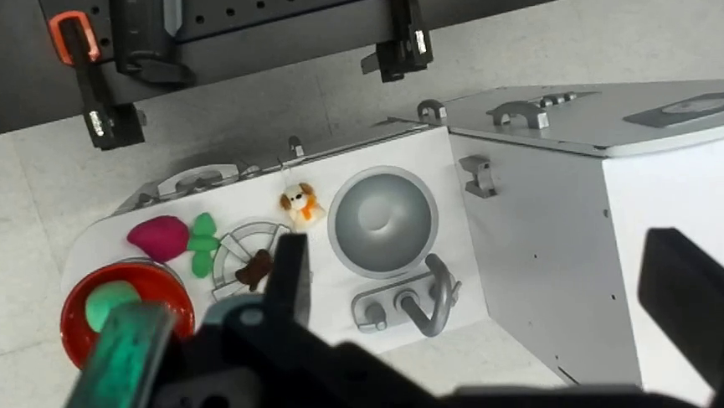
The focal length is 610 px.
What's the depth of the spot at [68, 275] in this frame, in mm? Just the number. 827
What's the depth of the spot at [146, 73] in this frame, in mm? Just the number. 475
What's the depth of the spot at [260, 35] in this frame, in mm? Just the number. 516
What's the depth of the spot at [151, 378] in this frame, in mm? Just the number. 97
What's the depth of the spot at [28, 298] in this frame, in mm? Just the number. 1259
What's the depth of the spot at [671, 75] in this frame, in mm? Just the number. 1497
